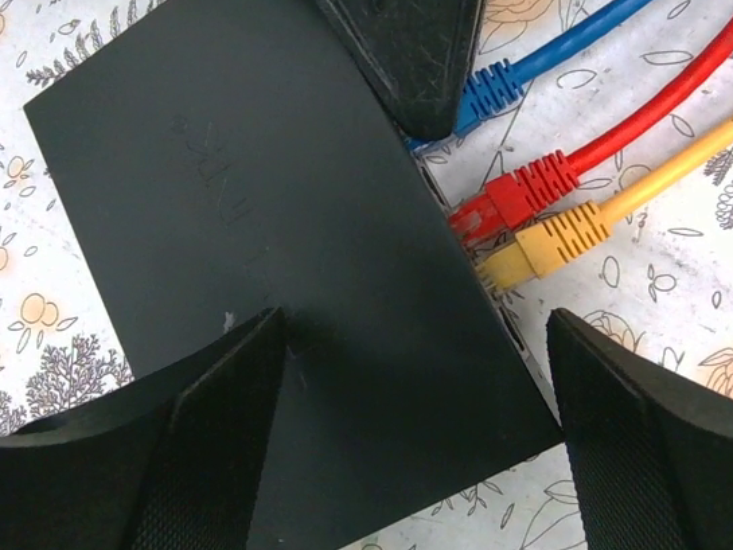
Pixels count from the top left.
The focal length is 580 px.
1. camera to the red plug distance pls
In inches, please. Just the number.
5.9
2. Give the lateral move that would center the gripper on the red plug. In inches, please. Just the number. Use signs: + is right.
+1.1
